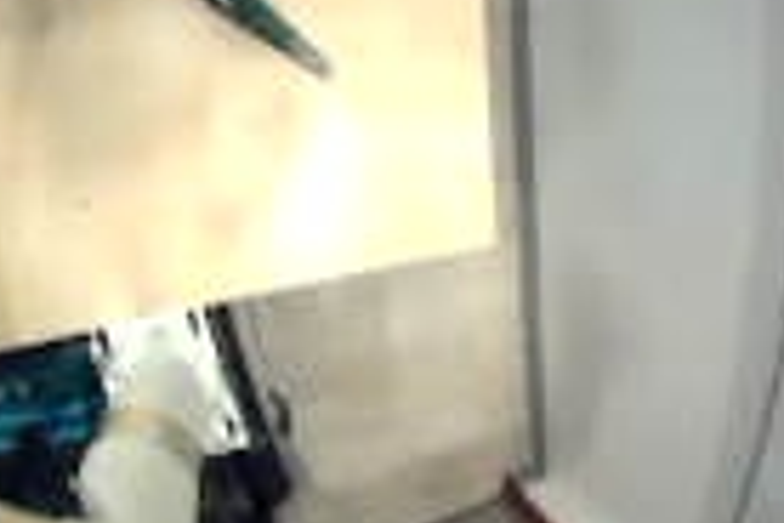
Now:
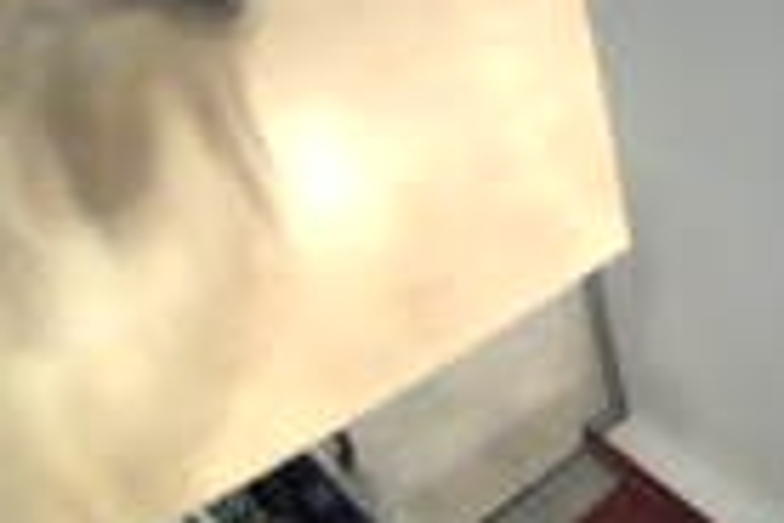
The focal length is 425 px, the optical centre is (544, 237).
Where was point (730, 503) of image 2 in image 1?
out of view
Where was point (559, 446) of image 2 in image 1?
[479, 490]
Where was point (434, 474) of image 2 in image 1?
[357, 480]
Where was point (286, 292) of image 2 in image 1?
[314, 207]
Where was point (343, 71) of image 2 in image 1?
[367, 121]
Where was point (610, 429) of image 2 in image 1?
[527, 482]
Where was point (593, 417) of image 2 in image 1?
[515, 469]
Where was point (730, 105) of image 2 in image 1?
[646, 201]
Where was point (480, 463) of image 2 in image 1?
[400, 482]
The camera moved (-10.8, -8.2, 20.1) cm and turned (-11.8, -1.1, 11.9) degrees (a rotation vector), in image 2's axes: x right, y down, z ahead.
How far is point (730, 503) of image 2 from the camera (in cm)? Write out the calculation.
Same point in image 1: out of view, so can't triangulate
Estimated depth ≈ 109.5 cm
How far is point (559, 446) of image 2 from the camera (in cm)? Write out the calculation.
Same point in image 1: (479, 490)
Lens distortion: too large to triangulate
Estimated depth ≈ 146.1 cm
